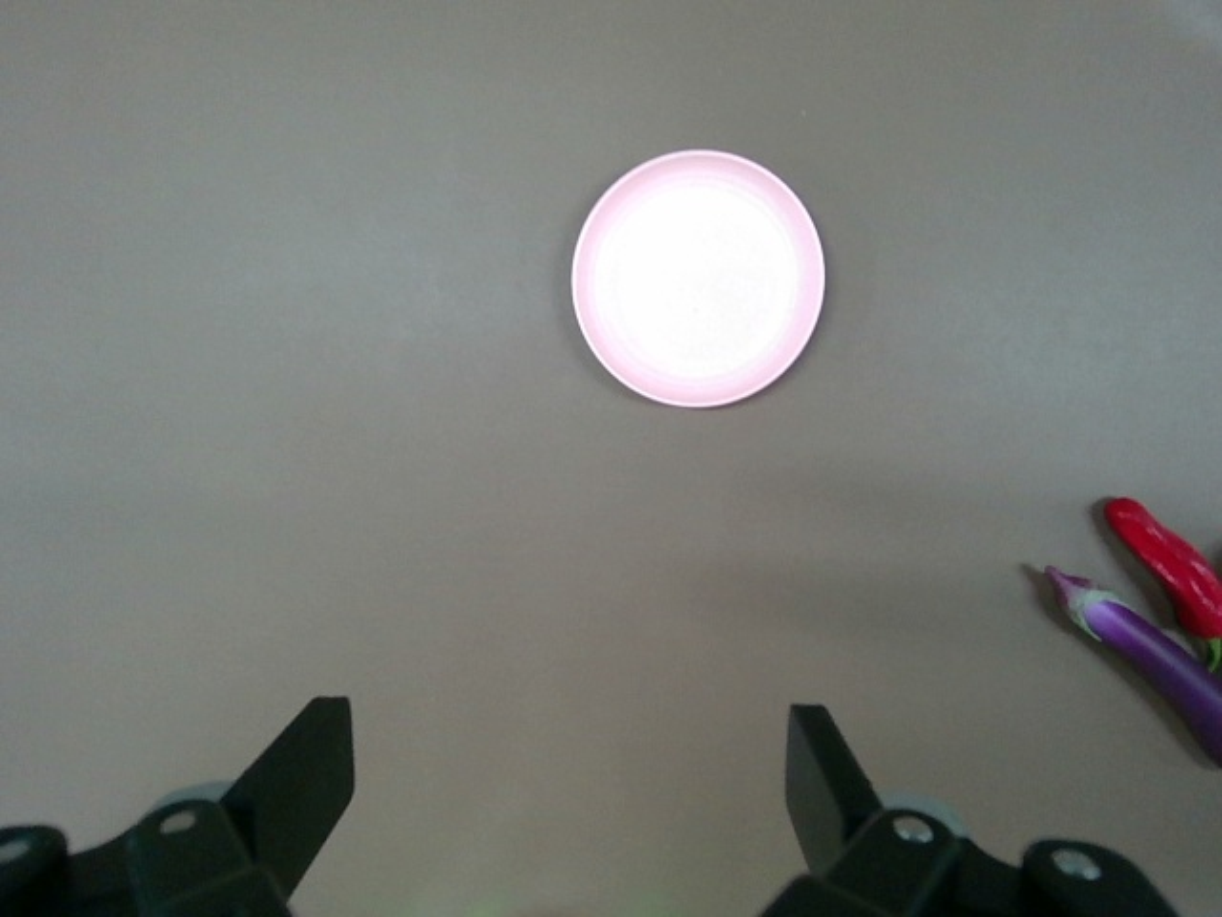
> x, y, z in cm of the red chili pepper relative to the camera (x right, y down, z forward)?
[45.5, 8.6, 58.5]
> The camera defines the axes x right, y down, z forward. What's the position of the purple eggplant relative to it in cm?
[38.5, 11.5, 58.9]
